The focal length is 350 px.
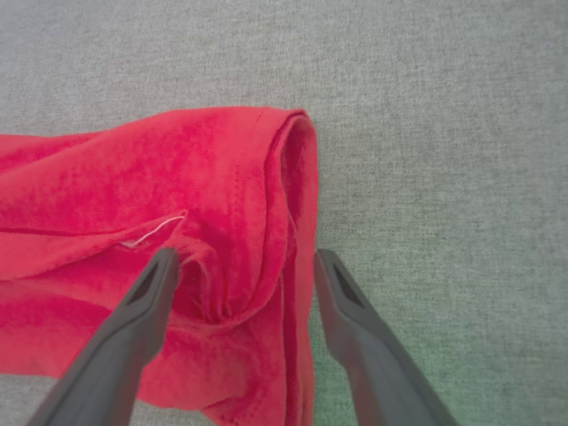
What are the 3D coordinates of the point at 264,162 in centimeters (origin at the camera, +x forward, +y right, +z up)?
(11.7, -0.7, 1.7)

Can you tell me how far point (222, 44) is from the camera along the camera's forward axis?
18.2 centimetres

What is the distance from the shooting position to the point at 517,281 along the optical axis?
5.00 inches

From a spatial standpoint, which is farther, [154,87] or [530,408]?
[154,87]

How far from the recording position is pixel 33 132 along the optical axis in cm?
17.6

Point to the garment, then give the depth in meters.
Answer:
(38, 214), 0.132 meters

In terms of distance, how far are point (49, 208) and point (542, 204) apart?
19.0 cm

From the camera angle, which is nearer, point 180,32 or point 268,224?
point 268,224

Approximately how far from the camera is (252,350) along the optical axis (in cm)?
11.7

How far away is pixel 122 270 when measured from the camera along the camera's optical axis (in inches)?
4.97

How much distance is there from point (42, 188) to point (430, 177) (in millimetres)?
157

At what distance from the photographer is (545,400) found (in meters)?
0.116

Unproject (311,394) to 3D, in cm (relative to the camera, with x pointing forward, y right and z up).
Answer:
(11.7, 0.9, -5.9)

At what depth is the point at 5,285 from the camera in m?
0.140

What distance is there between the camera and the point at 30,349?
5.23 inches

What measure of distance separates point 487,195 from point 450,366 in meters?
0.063

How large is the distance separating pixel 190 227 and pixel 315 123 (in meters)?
0.075
